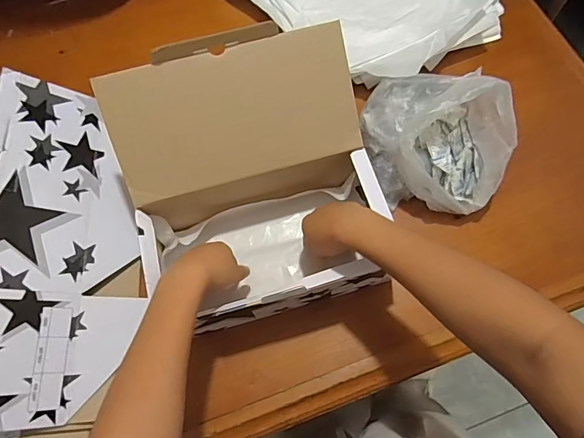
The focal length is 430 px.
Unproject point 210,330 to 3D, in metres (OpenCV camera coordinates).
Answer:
(-0.100, 0.136, 0.531)

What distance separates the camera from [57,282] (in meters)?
0.507

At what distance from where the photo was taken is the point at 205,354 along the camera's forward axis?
52.6 centimetres

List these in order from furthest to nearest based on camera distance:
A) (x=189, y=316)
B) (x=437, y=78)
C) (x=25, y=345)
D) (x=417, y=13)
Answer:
1. (x=417, y=13)
2. (x=437, y=78)
3. (x=25, y=345)
4. (x=189, y=316)

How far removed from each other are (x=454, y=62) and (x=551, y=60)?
0.465ft

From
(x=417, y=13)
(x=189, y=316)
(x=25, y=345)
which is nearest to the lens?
(x=189, y=316)

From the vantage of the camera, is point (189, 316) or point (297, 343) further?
point (297, 343)

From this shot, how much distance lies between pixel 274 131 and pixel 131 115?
164 millimetres

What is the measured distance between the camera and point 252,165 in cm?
54.0

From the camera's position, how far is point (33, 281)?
49.1 centimetres

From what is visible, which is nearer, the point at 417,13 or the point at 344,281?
the point at 344,281

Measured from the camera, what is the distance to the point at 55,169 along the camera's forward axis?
0.543 meters

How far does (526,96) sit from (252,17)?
0.448 meters

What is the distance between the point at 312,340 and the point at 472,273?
0.806 feet

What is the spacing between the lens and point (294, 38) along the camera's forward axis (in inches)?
18.78

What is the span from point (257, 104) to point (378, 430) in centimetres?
45.5

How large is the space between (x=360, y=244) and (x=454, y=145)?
0.241 m

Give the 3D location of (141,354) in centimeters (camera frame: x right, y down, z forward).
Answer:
(-11.9, 10.7, 34.4)

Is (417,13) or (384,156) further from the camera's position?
(417,13)

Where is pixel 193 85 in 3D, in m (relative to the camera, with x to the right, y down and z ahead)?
(-0.110, -0.149, 0.485)

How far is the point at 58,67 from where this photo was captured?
0.692 metres

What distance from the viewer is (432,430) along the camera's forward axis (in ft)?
1.889

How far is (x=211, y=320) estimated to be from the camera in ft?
1.514
